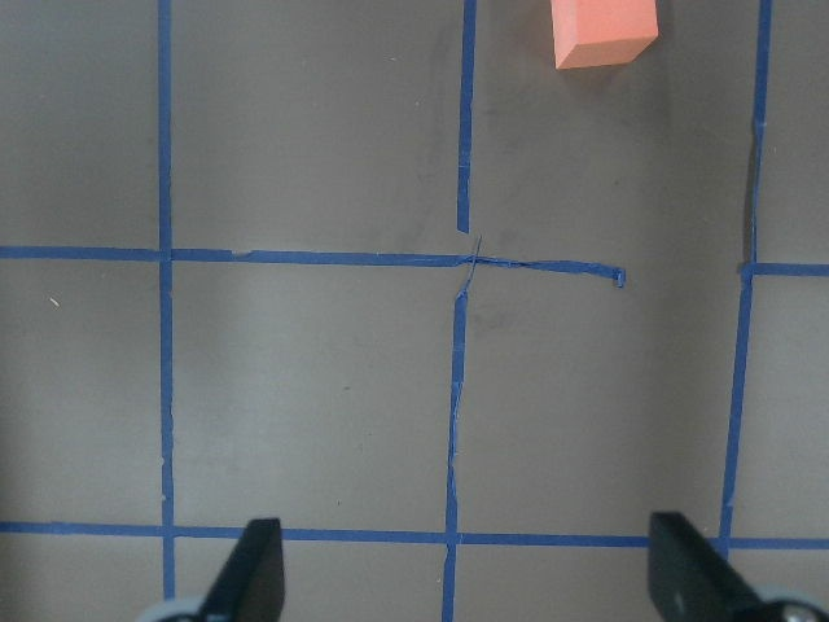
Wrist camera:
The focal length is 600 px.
Query: Is the orange block at 597,33 leftward or rightward of the gripper?
Result: Right
Query: Please estimate how far the orange block at 597,33 lies ahead of the gripper tips along its pointing axis. A rough figure will do. Spell it out.
Result: Twenty-nine centimetres
